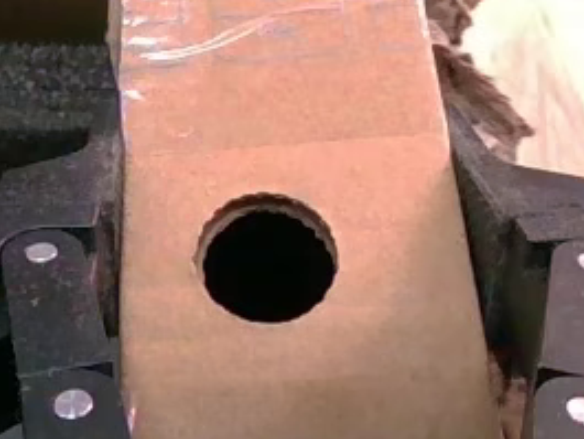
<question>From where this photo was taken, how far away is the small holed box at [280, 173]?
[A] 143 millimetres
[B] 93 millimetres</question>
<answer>[A] 143 millimetres</answer>
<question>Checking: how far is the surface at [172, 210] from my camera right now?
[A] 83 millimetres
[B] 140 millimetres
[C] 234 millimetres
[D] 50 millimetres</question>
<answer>[B] 140 millimetres</answer>
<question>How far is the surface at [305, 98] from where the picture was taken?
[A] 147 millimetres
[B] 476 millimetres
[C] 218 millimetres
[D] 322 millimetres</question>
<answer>[A] 147 millimetres</answer>
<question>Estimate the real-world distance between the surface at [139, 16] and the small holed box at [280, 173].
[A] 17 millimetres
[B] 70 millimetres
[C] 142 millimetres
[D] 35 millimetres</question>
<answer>[D] 35 millimetres</answer>
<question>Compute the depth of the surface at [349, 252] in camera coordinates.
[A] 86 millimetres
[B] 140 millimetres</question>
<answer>[B] 140 millimetres</answer>
